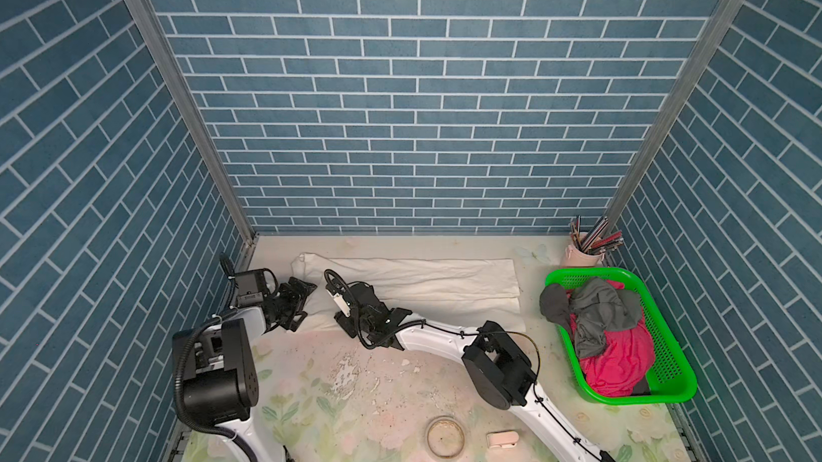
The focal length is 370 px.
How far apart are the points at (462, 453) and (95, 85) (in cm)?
100.4
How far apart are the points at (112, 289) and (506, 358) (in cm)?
73.6
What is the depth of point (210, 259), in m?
1.05
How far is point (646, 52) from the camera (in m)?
0.84
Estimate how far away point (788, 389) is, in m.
0.66
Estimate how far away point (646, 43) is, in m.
0.83
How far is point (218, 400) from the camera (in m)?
0.49
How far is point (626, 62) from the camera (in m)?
0.86
